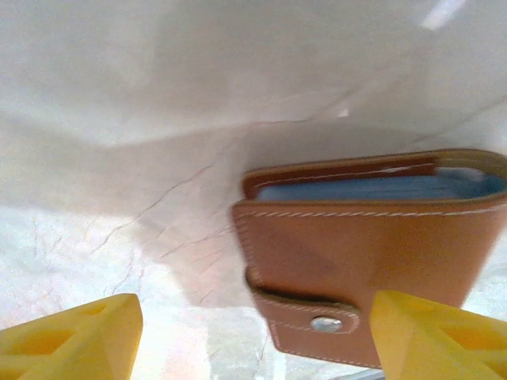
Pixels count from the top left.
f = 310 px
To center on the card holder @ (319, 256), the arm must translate right.
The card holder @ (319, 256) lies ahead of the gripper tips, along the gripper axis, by 9 millimetres.
